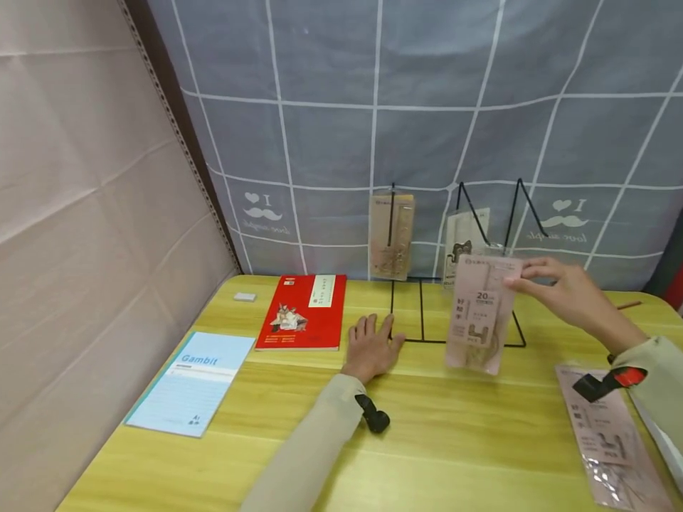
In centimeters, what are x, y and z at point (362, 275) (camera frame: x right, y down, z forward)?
(5.2, 5.5, 81.8)

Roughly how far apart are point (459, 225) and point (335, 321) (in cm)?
32.9

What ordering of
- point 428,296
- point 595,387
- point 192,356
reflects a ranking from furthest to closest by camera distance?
point 428,296 > point 192,356 > point 595,387

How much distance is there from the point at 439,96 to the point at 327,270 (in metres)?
0.490

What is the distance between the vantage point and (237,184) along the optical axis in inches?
27.52

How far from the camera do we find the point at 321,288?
0.788m

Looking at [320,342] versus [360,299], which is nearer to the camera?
[320,342]

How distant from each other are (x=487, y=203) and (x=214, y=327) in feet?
2.070

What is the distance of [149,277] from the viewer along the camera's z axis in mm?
641

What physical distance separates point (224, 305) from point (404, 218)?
0.468 meters

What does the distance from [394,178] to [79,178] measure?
487mm

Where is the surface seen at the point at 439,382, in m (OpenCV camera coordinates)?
(0.170, 0.243, 0.567)

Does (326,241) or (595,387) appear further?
(326,241)

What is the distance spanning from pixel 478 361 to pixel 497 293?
138 millimetres

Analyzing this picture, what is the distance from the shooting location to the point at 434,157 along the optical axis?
0.573 m

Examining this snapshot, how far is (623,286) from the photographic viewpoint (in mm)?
708

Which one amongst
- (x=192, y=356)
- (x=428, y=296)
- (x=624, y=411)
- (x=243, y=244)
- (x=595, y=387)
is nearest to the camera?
(x=595, y=387)

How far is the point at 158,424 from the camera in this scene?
0.549m

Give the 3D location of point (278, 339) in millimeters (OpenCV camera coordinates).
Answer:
(-127, 187, 674)

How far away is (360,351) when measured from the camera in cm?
58.4

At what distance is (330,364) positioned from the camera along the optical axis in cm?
61.7

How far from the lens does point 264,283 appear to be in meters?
0.849

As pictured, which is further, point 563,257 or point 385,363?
point 563,257
